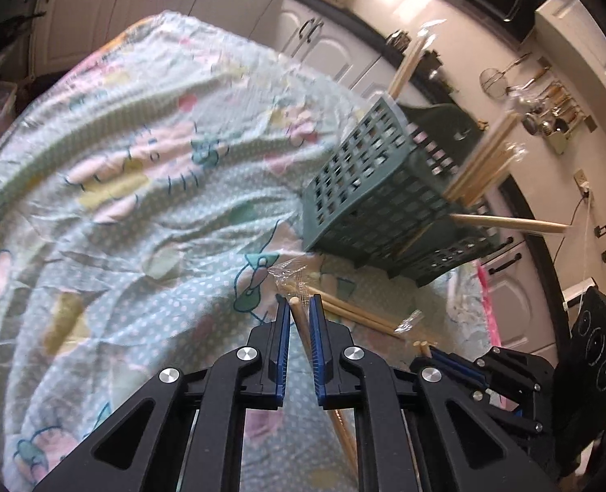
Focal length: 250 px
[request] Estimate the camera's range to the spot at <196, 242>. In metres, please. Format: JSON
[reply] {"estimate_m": 0.152}
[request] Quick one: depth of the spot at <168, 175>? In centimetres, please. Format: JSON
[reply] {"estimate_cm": 15.7}
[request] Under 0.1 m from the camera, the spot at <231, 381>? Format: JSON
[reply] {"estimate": true}
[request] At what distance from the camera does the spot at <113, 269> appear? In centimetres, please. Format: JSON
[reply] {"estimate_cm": 11.3}
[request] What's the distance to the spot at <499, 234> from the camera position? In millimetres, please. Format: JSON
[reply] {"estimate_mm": 204}
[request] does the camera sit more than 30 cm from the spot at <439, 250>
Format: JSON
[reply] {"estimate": false}
